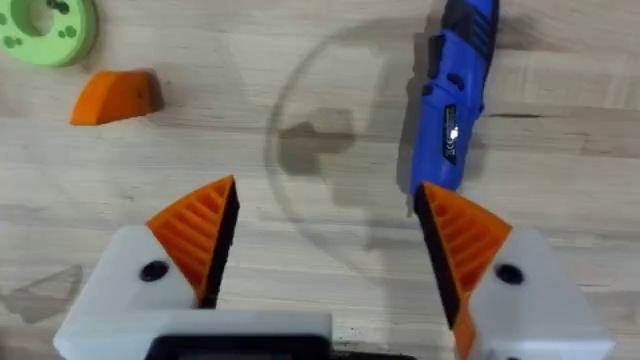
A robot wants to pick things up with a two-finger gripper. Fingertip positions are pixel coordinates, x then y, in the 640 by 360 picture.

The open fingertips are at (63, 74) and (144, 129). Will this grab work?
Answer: Yes

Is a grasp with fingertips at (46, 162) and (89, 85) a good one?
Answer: No

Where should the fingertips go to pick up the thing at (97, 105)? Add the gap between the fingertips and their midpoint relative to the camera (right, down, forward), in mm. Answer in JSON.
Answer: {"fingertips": [[101, 56], [108, 141]], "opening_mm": 67, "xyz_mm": [-175, -59, 292]}

